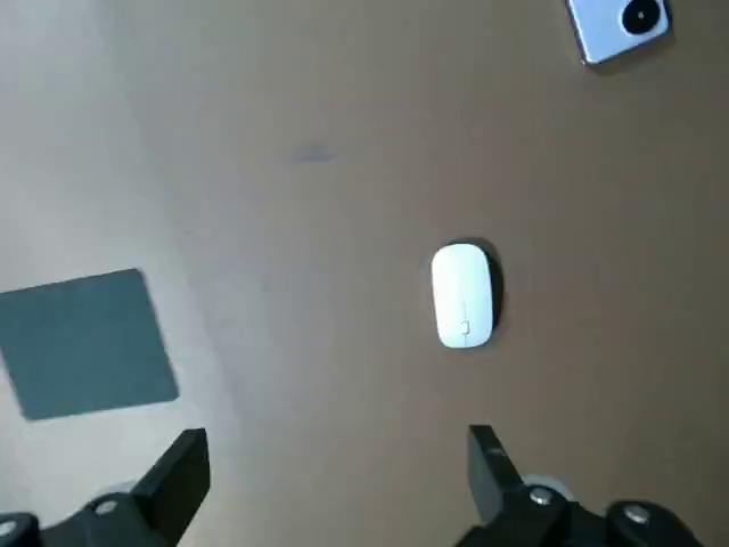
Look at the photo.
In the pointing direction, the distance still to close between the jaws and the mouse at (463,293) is 0.30 meters.
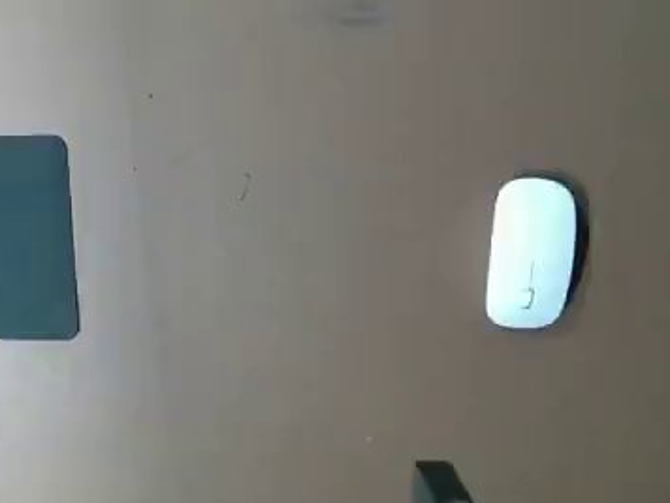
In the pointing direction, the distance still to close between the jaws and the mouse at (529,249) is 0.36 meters.
